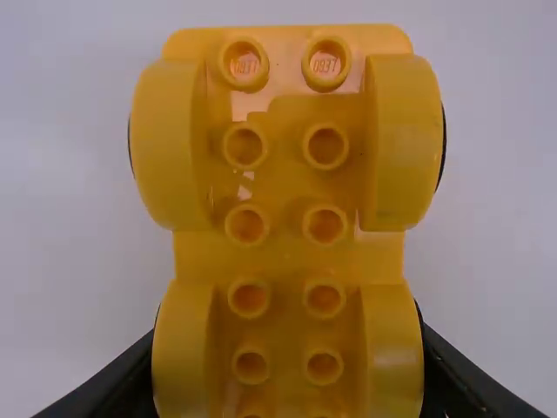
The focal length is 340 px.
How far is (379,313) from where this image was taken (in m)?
0.070

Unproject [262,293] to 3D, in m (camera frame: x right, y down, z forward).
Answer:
(-0.005, 0.018, 0.075)

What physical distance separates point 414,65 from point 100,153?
0.378 feet

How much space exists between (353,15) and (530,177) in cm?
8.2

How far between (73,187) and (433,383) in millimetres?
137

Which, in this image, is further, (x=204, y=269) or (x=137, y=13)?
(x=137, y=13)

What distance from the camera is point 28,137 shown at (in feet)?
0.426

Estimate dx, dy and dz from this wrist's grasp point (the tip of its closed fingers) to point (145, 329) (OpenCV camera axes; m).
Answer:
(-0.059, 0.014, 0.046)

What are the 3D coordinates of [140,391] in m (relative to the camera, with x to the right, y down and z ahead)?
(-0.029, 0.035, 0.067)

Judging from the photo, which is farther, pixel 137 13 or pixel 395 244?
pixel 137 13

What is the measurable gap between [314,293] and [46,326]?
0.133 metres

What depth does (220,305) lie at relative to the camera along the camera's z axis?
7.8 cm

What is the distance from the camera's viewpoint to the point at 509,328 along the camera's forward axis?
12.7 centimetres

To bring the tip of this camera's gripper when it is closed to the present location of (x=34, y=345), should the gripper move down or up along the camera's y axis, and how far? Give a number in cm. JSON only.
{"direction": "down", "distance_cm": 2.4}

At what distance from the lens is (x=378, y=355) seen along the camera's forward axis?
0.068 m

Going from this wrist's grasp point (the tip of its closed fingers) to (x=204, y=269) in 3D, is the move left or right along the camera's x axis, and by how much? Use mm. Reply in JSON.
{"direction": "left", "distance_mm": 19}

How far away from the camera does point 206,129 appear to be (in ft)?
0.222

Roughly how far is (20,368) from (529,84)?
0.758ft

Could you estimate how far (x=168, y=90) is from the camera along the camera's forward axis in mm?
62

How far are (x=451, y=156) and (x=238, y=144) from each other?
0.273 ft

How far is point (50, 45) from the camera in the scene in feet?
0.402

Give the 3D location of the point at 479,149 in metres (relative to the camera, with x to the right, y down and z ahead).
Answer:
(0.067, -0.022, 0.116)

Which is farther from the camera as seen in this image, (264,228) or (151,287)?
(151,287)

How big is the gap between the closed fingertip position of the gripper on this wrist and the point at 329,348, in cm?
2.2

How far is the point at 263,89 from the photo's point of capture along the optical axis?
0.230ft
